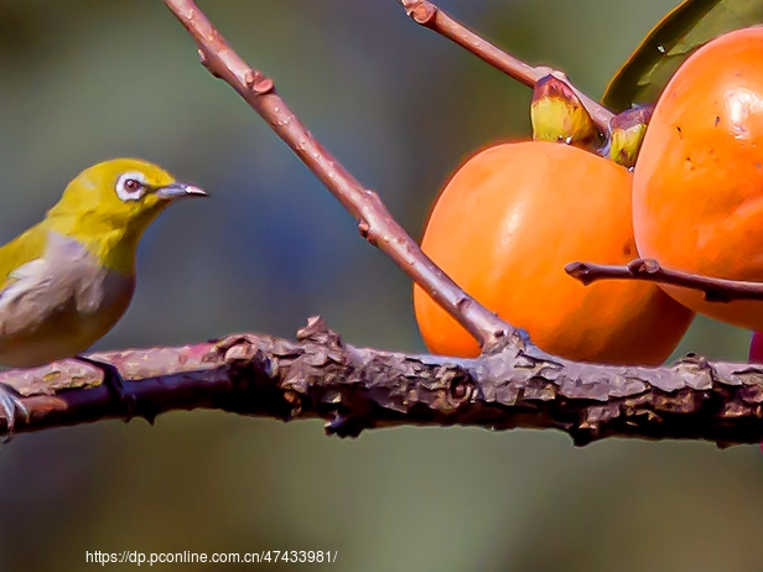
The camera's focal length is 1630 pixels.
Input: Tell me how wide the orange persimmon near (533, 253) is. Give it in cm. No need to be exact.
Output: Approximately 7 cm.
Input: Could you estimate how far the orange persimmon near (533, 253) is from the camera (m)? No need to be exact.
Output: Approximately 0.38 m.
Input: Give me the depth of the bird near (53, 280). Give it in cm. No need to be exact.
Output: Approximately 52 cm.
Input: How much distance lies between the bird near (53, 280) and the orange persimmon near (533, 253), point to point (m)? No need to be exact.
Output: Approximately 0.19 m.
